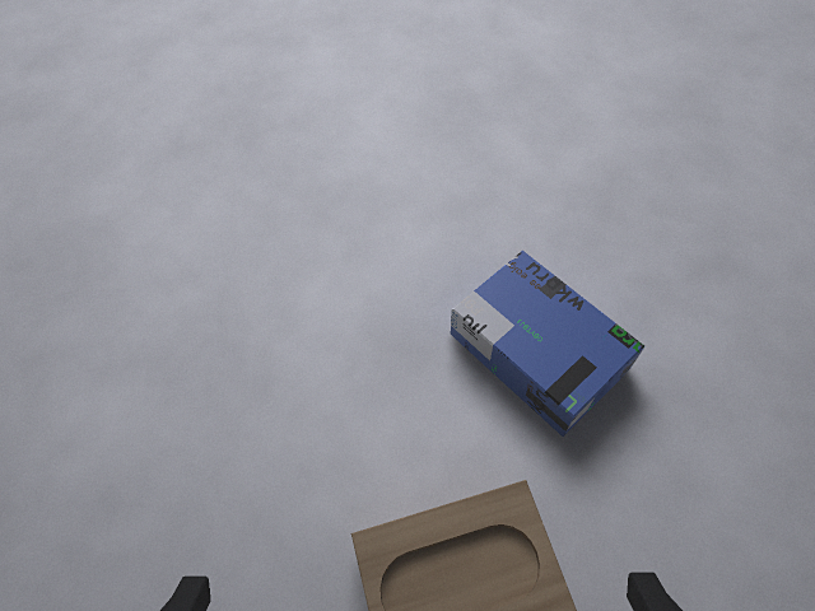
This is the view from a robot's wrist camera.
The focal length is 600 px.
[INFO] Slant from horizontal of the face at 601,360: 0°
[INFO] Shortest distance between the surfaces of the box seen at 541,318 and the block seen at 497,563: 3.2 centimeters
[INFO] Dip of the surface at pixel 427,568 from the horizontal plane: 0°
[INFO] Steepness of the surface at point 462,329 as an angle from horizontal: 89°
